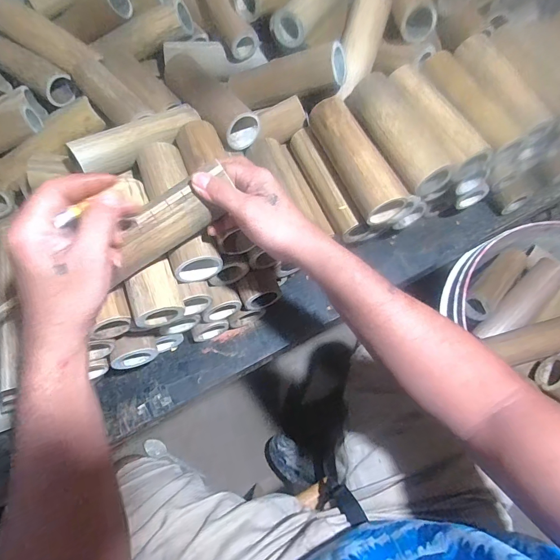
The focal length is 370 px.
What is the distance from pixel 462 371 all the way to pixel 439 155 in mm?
263

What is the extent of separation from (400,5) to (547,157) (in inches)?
12.68

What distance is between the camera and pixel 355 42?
0.534m

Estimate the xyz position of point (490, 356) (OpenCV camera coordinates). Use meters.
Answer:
(0.190, 0.069, 0.329)

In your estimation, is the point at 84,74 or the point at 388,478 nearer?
the point at 388,478

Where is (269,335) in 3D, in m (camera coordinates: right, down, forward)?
(-0.015, 0.083, 0.551)

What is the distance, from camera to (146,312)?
37.6 centimetres

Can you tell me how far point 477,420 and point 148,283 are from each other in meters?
0.340

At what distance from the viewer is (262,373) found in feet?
3.531

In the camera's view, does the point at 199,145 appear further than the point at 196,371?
No

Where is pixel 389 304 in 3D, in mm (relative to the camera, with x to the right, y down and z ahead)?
(102, 22, 338)

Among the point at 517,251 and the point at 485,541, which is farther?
the point at 517,251

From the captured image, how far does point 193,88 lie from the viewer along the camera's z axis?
513 millimetres

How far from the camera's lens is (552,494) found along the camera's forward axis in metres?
0.255

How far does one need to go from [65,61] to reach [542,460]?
782 millimetres

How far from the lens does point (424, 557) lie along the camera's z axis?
0.301 metres

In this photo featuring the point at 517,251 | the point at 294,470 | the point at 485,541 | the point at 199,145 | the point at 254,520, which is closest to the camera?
the point at 485,541

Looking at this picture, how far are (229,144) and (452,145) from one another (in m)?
0.287

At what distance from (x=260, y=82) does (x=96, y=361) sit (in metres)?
0.460

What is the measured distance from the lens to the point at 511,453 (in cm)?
28.7

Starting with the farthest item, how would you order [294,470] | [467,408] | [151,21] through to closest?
[294,470], [151,21], [467,408]

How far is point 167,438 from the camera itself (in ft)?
3.232

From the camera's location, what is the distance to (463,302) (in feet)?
1.928
